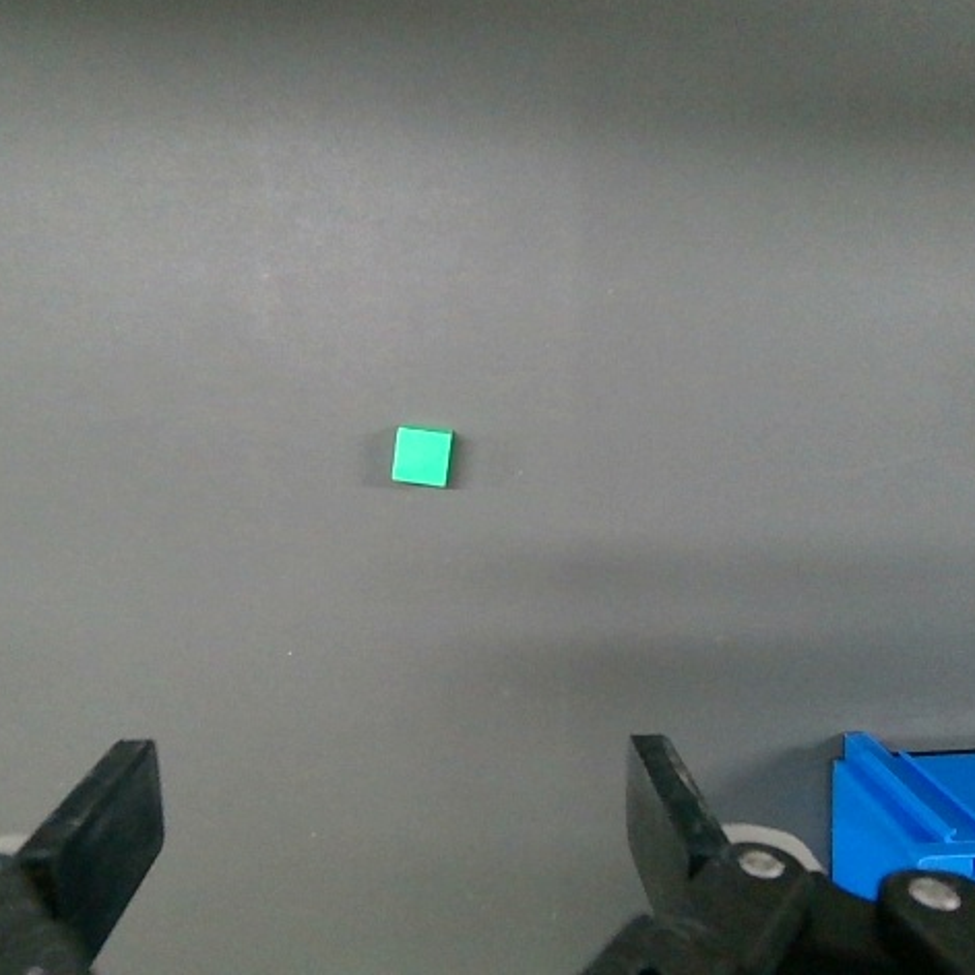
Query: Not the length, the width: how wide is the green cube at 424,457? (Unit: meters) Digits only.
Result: 0.038
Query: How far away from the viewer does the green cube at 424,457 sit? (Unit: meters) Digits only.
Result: 0.528
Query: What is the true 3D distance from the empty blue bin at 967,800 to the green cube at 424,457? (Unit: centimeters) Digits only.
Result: 41.5
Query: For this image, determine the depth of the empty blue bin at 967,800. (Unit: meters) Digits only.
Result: 0.511
